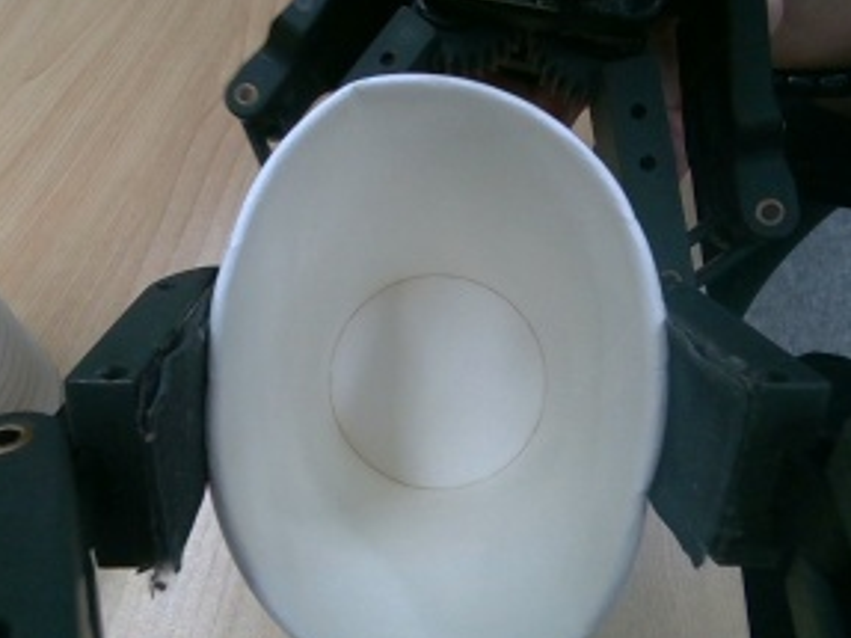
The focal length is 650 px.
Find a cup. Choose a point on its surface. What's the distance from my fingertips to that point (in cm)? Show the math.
Where the fingertips would meet: at (434, 335), depth ≈ 11.2 cm
Cup: at (437, 369), depth ≈ 11.5 cm
Ahead = object depth - fingertip depth = 11.5 - 11.2 = 0.3 cm
Right of the fingertips ≈ 0.1 cm
Down from the fingertips ≈ 0.6 cm
Total distance = sqrt(ahead^2 + right^2 + down^2) = sqrt(0.3^2 + 0.1^2 + 0.6^2) = 0.7 cm
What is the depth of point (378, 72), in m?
0.14
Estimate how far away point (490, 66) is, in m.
0.14
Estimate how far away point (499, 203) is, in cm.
10.0
